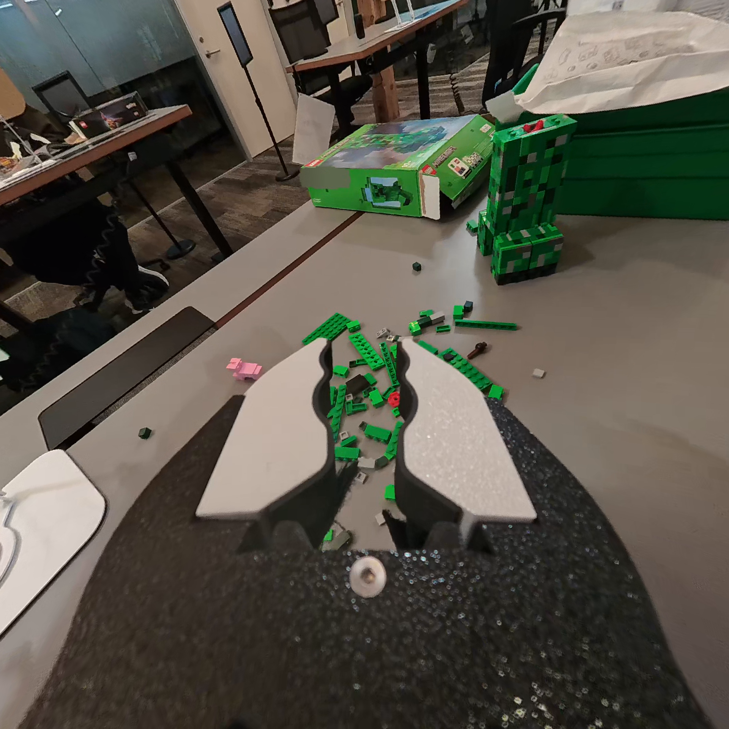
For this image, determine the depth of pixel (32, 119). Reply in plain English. I'd estimate 56 inches.
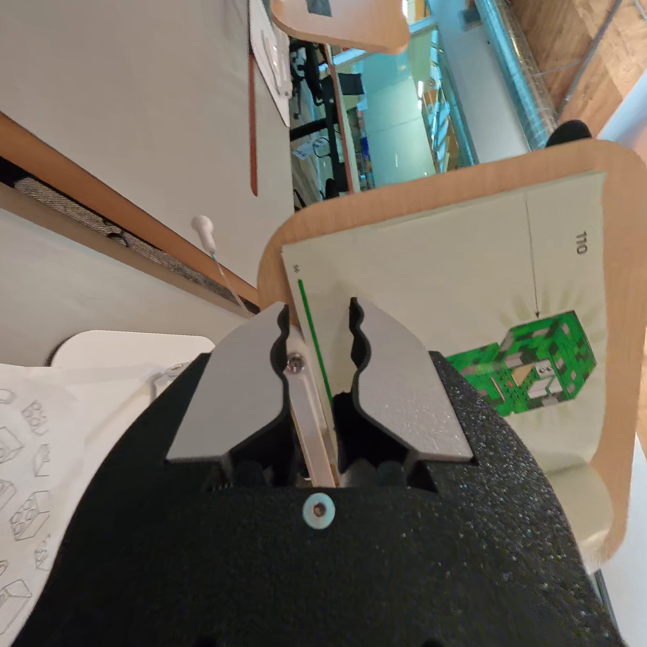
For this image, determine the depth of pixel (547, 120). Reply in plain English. I'd estimate 112 inches.
